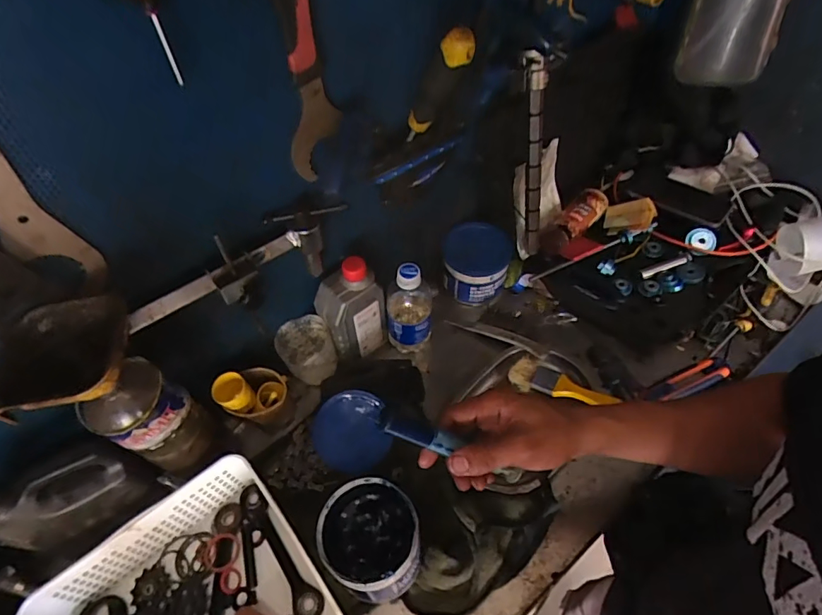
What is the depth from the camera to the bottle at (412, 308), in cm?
64.5
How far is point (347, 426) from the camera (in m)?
0.581
